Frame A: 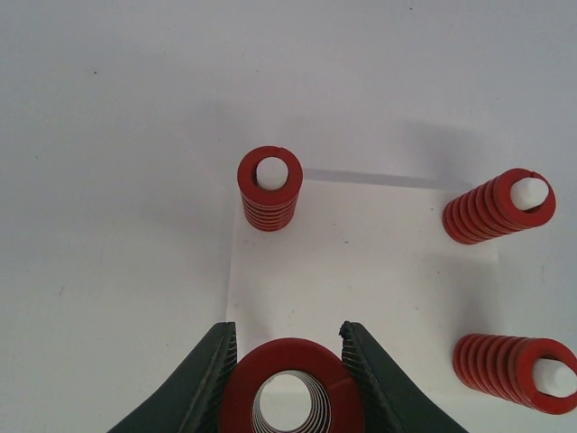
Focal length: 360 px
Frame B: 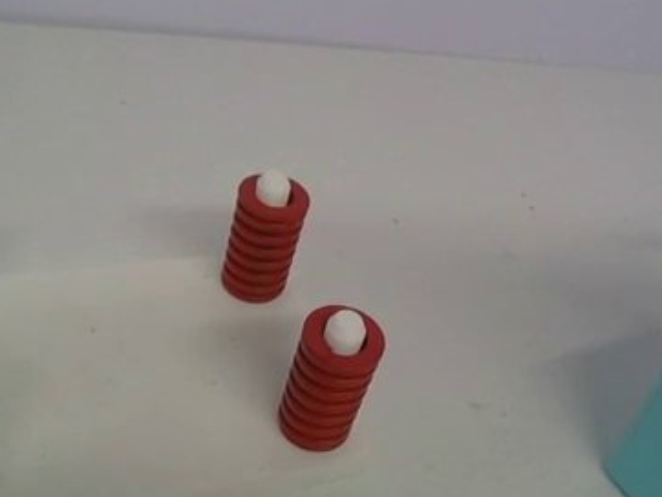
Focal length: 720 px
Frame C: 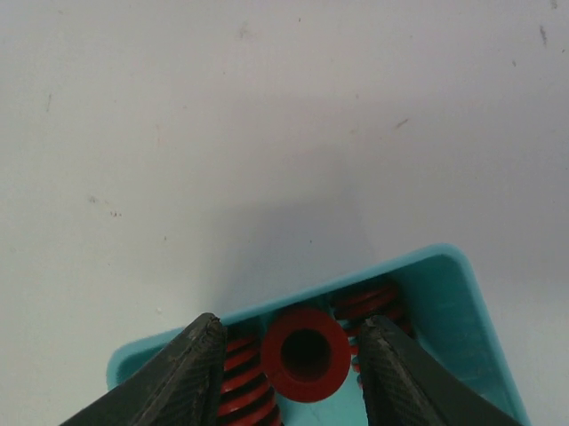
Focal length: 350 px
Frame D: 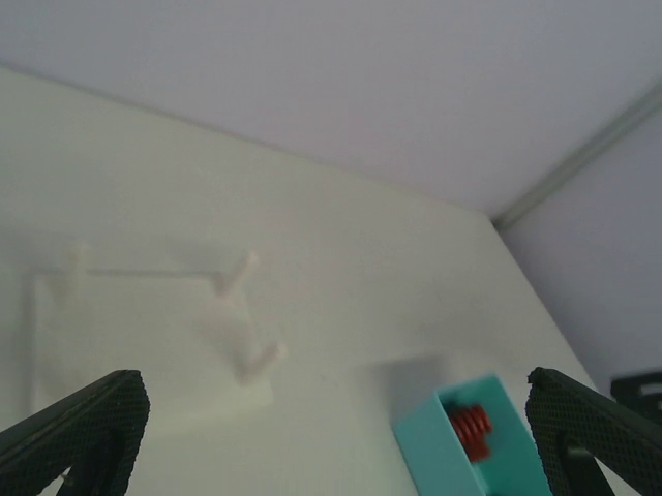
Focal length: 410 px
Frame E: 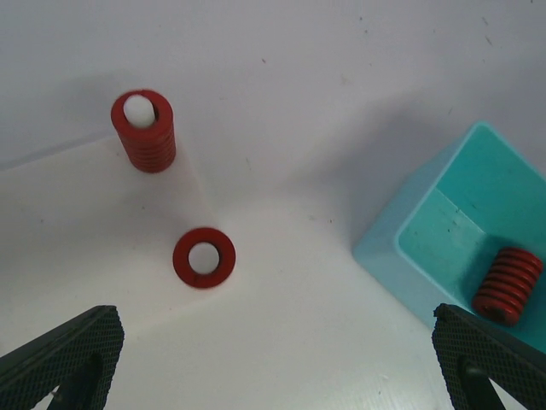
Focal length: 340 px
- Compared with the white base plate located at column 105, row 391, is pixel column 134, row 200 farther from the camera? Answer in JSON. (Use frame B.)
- {"answer": true}
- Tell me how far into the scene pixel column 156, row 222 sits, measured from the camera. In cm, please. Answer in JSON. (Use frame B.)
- {"answer_cm": 36.6}
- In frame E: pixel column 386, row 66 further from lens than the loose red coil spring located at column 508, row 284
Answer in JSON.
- {"answer": true}
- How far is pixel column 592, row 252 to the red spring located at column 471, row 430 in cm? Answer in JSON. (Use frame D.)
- {"answer_cm": 51.9}
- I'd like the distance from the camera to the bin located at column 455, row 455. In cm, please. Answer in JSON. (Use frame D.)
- {"answer_cm": 32.2}
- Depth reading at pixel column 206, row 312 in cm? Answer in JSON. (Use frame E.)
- {"answer_cm": 21.3}
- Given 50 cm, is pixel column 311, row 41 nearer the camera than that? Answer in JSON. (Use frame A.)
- {"answer": true}
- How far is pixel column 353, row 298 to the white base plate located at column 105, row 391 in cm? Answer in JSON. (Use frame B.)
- {"answer_cm": 13.3}
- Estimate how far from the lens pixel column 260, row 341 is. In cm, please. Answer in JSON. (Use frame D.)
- {"answer_cm": 36.5}
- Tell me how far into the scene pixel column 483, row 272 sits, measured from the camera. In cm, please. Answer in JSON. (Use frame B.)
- {"answer_cm": 39.4}
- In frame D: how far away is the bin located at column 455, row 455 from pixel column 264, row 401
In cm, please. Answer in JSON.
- {"answer_cm": 15.9}
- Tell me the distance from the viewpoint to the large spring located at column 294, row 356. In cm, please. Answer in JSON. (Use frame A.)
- {"answer_cm": 8.5}
